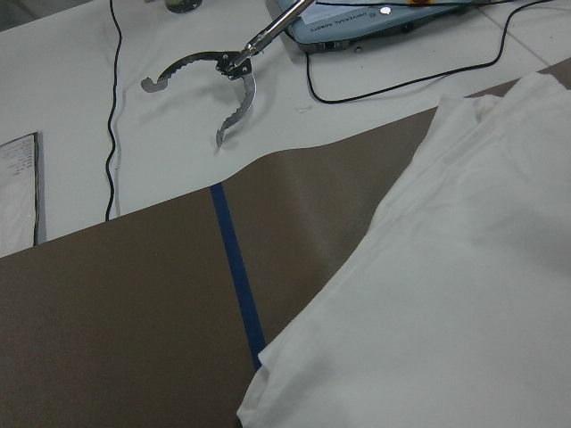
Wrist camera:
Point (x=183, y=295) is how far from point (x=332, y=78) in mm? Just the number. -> 383
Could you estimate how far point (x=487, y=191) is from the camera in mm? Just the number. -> 266
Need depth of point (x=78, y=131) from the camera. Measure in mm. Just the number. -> 578
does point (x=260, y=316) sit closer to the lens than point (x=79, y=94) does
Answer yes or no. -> yes
